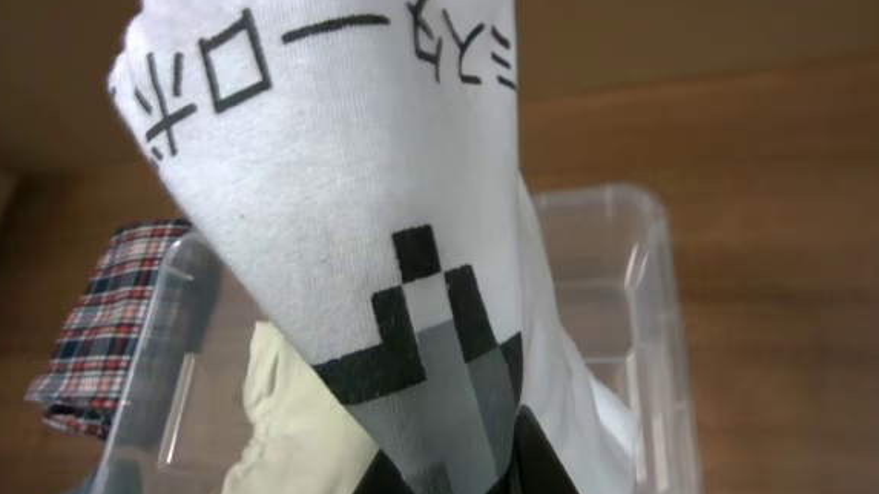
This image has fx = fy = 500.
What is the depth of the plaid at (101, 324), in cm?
50.7
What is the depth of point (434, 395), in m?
0.070
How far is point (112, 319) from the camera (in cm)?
50.7
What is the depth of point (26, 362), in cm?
58.6
